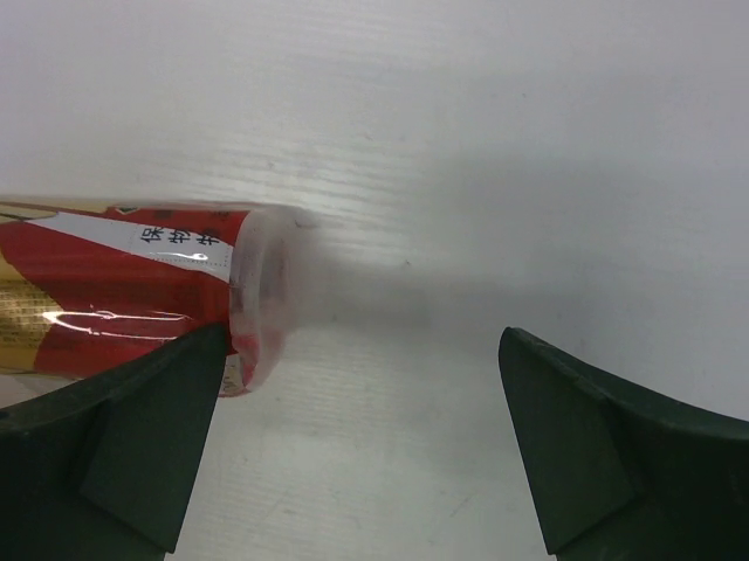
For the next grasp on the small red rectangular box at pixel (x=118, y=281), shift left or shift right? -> left
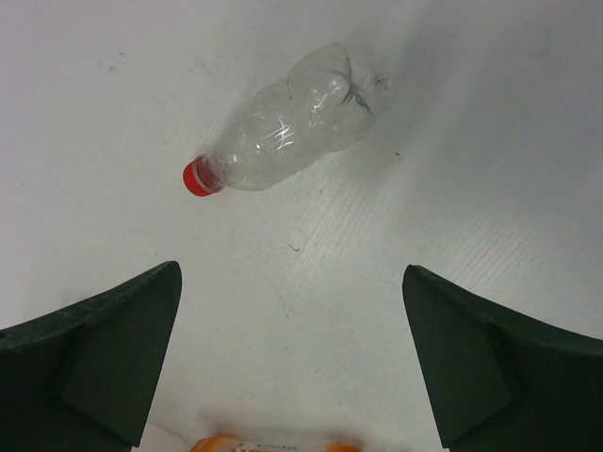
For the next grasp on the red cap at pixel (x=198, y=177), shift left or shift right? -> left
